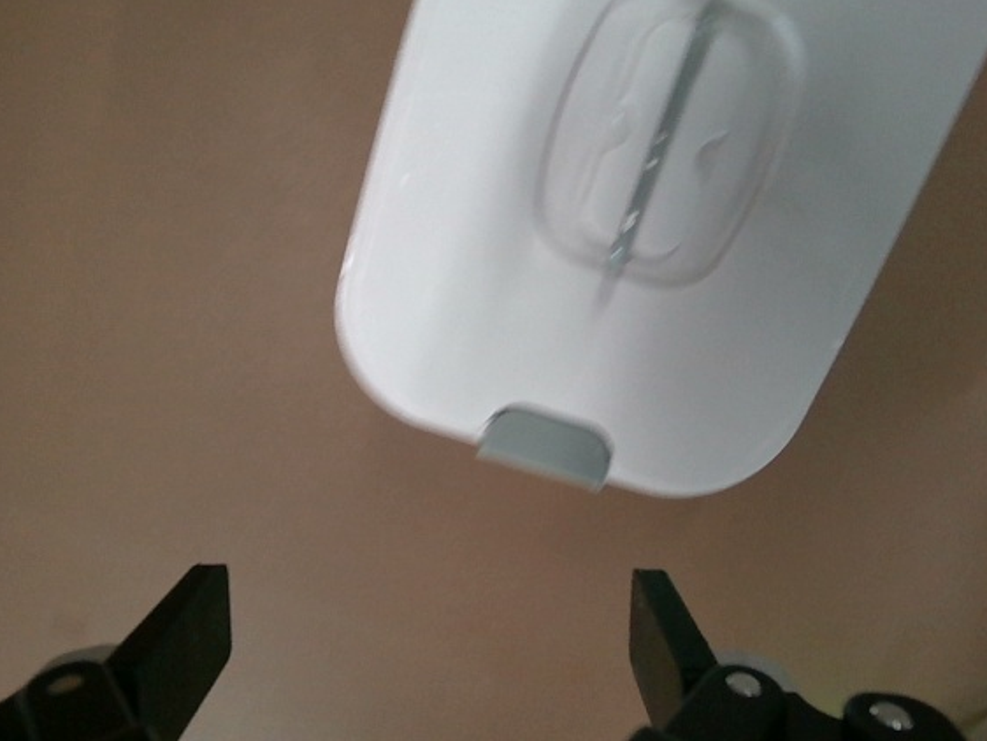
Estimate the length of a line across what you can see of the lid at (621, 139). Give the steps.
Actual size ~ 24.1 cm
Edges: (393, 74), (905, 220)
Apparent size = sqrt((905 - 393)**2 + (220 - 74)**2) = 532 px
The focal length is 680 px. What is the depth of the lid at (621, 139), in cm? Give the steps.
Depth = focal length * actual size / apparent size = 680 * 24.1 / 532 = 30.8 cm
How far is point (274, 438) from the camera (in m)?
0.496
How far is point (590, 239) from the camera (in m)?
0.316
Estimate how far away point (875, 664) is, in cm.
55.4
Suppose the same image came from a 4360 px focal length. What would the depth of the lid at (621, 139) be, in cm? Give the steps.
Depth = focal length * actual size / apparent size = 4360 * 24.1 / 532 = 197.5 cm
